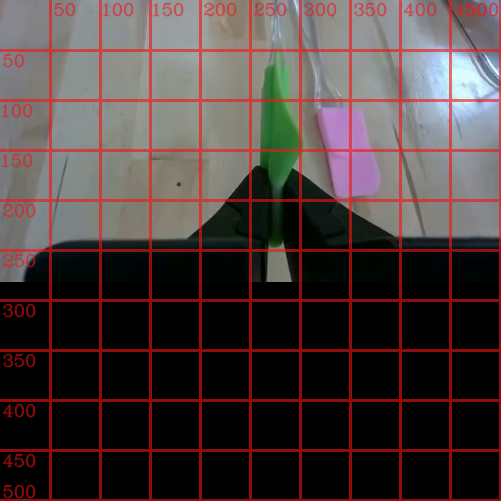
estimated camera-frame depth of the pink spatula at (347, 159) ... 186 mm.
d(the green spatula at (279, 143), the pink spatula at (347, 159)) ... 105 mm.
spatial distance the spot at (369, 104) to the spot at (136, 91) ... 162 mm.
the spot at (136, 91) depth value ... 183 mm.
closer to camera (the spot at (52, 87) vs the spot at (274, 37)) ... The spot at (52, 87).
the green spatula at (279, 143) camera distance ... 95 mm.
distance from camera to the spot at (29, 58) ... 179 mm.
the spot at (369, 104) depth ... 210 mm.
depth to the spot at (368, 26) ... 241 mm.
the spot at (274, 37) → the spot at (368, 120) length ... 93 mm.
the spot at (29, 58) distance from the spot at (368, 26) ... 251 mm.
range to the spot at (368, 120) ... 205 mm.
